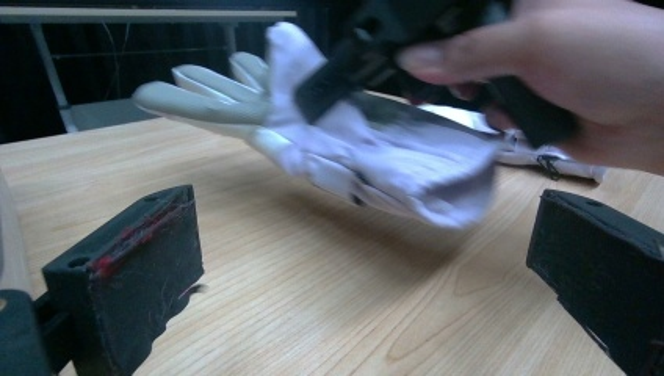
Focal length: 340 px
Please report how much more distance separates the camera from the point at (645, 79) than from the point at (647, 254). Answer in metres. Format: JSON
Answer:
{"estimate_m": 0.060}
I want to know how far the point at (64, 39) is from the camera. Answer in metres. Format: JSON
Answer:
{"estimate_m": 1.354}
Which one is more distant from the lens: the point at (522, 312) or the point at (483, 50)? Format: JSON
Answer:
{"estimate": "point at (522, 312)"}
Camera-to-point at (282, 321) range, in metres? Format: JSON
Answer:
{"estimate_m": 0.172}
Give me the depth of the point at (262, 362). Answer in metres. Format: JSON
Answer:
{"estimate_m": 0.152}
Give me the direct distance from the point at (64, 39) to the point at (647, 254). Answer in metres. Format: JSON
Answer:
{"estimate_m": 1.822}
